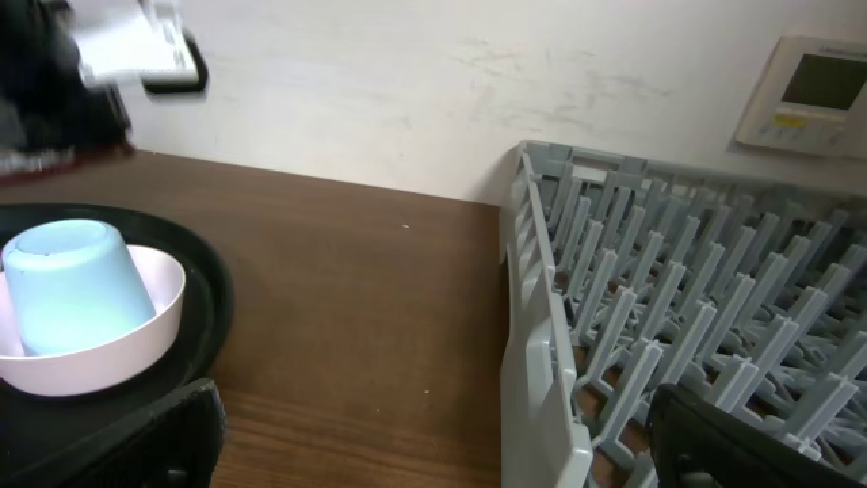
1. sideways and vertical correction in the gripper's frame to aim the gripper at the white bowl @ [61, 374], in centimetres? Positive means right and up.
[-22.0, -10.9]
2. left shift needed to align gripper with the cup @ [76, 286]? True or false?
True
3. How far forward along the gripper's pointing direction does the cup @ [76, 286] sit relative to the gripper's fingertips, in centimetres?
14.9
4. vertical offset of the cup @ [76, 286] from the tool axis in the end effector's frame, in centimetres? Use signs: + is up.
-5.9
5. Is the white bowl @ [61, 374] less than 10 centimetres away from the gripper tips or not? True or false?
False
